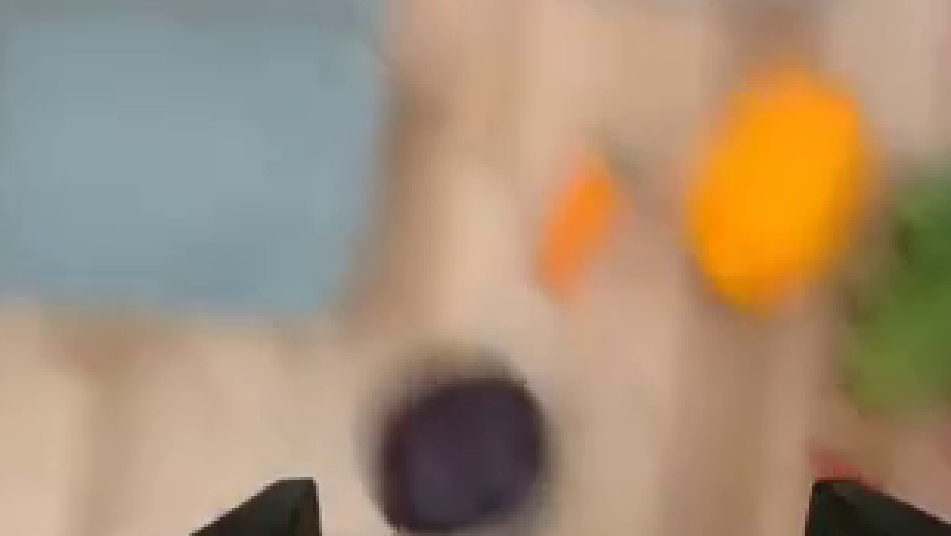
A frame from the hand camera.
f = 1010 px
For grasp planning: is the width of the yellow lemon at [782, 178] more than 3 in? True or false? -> false
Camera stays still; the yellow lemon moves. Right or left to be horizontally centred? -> left
